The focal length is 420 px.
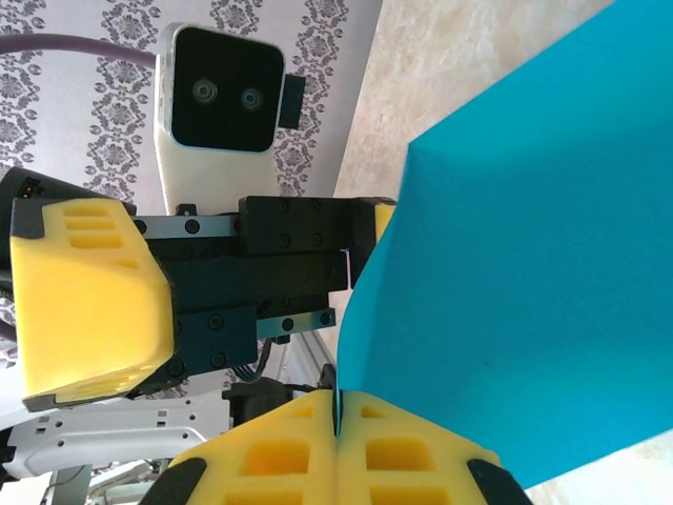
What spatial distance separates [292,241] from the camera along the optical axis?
7.02 inches

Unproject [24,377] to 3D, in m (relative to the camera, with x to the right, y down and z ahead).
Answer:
(-0.064, 0.025, 0.084)

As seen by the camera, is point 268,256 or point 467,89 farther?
point 467,89

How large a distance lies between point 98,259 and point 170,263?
71mm

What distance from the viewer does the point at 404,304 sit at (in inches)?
6.30

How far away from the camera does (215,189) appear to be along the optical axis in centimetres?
17.2

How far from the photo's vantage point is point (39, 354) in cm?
8.3

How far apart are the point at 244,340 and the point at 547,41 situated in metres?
0.307

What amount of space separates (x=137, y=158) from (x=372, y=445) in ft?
2.129

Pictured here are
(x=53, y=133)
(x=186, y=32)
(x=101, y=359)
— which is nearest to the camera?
(x=101, y=359)

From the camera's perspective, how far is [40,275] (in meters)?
0.082

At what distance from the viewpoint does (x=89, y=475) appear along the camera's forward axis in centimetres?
56.2

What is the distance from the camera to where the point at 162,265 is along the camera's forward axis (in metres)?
0.154

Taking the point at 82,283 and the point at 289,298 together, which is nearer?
the point at 82,283

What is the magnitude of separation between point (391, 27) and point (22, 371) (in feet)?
2.008

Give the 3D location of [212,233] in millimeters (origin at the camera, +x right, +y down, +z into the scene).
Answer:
(-51, -10, 170)

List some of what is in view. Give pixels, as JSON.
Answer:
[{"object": "paper", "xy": [526, 274]}]

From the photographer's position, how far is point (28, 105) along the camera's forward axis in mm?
551
